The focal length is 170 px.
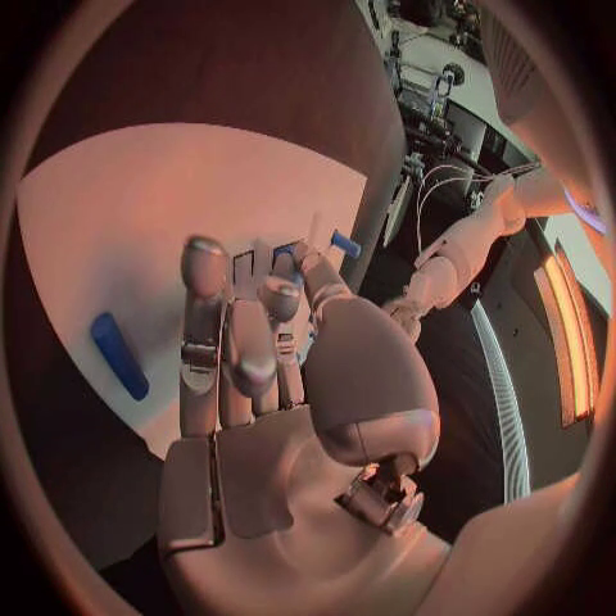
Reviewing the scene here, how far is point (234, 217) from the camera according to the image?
0.107 m

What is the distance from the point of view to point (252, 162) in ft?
0.317

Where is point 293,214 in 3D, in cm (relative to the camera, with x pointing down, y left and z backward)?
(-7.2, 1.0, -15.7)

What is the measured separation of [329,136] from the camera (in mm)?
143

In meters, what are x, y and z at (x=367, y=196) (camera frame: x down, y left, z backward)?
(-0.184, -0.132, -0.315)

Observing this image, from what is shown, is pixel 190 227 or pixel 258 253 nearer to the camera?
pixel 190 227

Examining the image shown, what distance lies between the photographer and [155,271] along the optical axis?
2.96 inches

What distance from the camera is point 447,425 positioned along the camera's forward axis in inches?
32.46

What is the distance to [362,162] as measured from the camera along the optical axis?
22.9cm

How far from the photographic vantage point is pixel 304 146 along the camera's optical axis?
126 millimetres

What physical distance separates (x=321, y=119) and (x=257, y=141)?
0.078m

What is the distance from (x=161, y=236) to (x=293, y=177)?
0.110 metres

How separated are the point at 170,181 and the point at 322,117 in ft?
0.457

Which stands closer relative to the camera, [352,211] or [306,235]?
[306,235]

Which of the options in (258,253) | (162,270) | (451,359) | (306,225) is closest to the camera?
(162,270)

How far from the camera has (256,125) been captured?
0.276 feet

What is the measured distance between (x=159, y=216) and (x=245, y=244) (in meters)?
0.067

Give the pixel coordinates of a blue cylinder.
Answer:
[118, 354]
